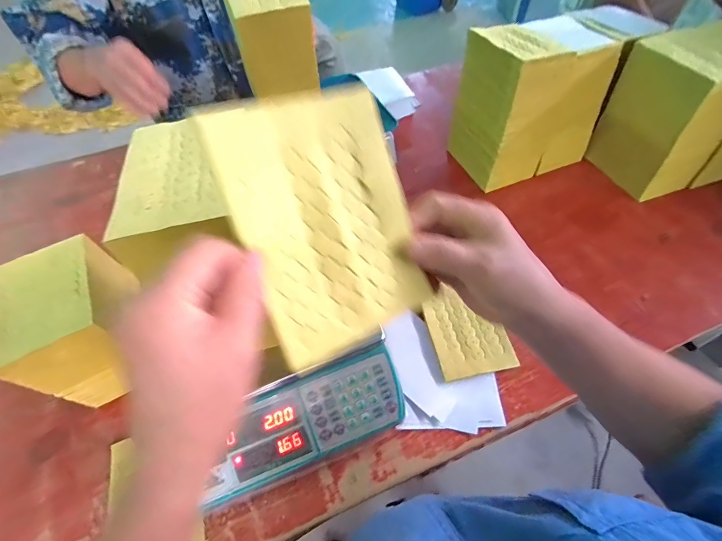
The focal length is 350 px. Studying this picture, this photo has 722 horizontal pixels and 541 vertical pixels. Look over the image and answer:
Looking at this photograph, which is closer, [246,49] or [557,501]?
[557,501]

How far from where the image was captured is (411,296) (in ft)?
0.858

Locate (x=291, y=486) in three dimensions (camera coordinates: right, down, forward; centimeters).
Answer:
(-8.9, 27.7, 44.7)

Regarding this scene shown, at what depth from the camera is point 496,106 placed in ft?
1.985

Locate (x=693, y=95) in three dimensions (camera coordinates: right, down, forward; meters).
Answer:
(0.485, -0.256, 0.509)

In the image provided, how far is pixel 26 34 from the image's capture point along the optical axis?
0.648 meters

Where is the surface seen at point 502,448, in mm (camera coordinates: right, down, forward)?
(551, 693, 1353)

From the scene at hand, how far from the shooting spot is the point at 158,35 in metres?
0.748

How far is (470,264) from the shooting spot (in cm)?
24.8

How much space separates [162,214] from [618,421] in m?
0.421

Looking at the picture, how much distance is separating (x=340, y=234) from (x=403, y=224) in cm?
5.1

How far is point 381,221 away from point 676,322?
57.7 cm

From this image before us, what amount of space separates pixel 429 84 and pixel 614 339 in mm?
868

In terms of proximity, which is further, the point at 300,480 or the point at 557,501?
the point at 300,480

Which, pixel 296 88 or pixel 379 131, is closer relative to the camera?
pixel 379 131

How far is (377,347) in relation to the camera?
45.7 cm

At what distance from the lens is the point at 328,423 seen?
0.439 meters

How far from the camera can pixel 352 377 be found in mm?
452

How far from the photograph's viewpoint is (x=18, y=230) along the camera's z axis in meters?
0.810

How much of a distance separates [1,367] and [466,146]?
78.2 centimetres

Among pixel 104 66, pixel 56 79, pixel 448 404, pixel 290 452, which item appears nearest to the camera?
pixel 290 452

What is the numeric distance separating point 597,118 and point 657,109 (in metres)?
0.116

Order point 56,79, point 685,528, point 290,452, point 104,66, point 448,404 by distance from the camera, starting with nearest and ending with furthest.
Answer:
point 685,528
point 290,452
point 448,404
point 104,66
point 56,79
